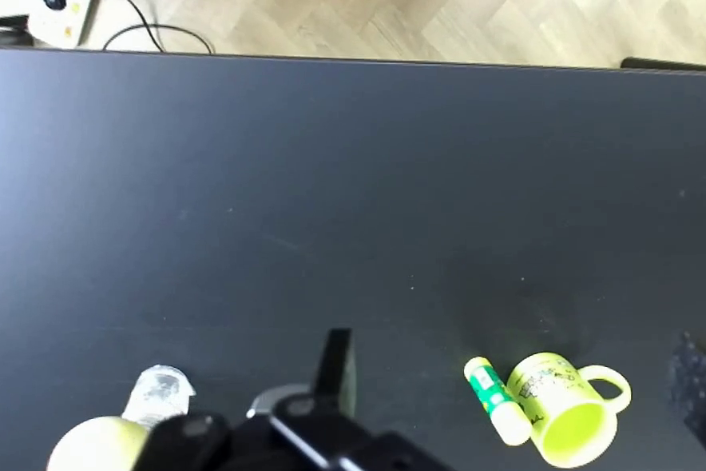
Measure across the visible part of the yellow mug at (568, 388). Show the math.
Physical size ~ 11.6 cm
Opposite edges: (552, 353), (600, 454)
Size in pixels = sqrt((600 - 552)**2 + (454 - 353)**2) = 112 px
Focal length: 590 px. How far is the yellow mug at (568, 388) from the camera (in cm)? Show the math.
Depth = focal length * physical size / size in pixels = 590 * 11.6 / 112 = 61.1 cm
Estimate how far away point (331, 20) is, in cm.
127.0
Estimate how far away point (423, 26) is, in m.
1.32
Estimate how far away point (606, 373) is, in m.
0.67
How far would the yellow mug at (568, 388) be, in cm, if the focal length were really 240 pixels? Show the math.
Depth = focal length * physical size / size in pixels = 240 * 11.6 / 112 = 24.9 cm
